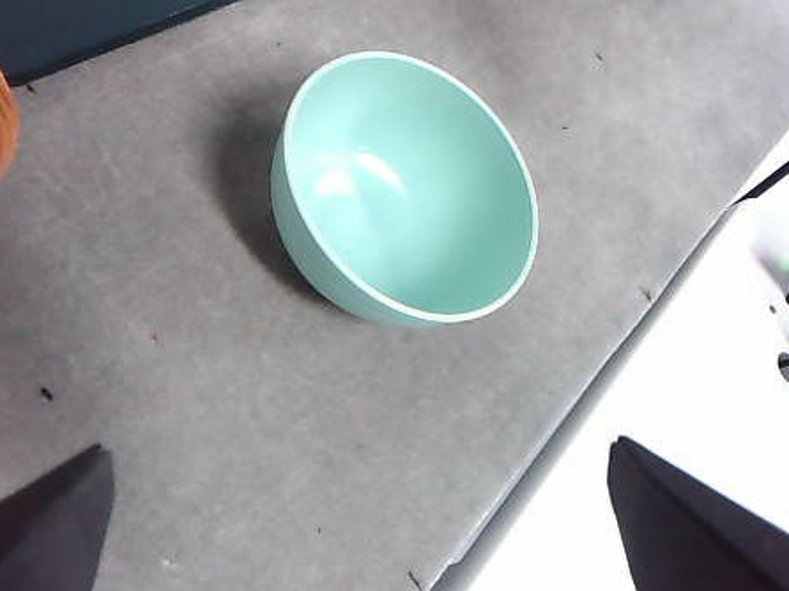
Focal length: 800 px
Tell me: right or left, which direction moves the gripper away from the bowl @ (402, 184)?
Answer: left
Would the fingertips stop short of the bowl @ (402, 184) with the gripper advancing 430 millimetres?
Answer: No.
